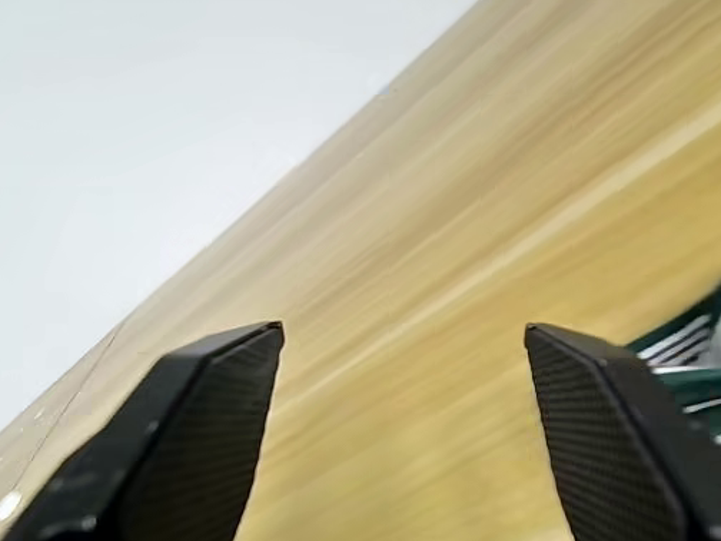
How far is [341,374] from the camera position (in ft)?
0.836

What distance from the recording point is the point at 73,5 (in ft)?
1.740

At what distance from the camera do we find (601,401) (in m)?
0.061

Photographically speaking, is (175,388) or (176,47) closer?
(175,388)

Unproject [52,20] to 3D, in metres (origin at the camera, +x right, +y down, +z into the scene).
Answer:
(-0.354, -0.288, 0.536)

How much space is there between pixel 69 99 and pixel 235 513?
2.136 ft

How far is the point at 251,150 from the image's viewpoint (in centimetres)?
62.1

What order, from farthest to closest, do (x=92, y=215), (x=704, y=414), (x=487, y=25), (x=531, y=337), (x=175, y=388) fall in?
(x=92, y=215)
(x=487, y=25)
(x=704, y=414)
(x=531, y=337)
(x=175, y=388)

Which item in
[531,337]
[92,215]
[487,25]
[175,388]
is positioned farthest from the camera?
[92,215]

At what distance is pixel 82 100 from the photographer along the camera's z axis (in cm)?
57.6

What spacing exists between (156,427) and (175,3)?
0.608m

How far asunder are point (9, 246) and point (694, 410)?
79.7cm

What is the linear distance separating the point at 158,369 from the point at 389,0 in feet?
1.936

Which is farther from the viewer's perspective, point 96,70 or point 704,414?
point 96,70

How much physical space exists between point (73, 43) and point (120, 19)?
6.5 centimetres

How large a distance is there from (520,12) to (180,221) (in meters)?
0.517

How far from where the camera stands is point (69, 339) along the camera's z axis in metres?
0.727

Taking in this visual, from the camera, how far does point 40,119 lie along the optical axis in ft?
1.910

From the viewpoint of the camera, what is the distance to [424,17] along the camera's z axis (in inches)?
21.86

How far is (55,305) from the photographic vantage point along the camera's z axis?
0.698m

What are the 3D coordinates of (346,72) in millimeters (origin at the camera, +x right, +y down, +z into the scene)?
(-17, -259, 579)

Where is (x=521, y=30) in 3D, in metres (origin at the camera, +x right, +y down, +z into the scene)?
(0.158, -0.235, 0.422)

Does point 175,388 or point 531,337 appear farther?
point 531,337
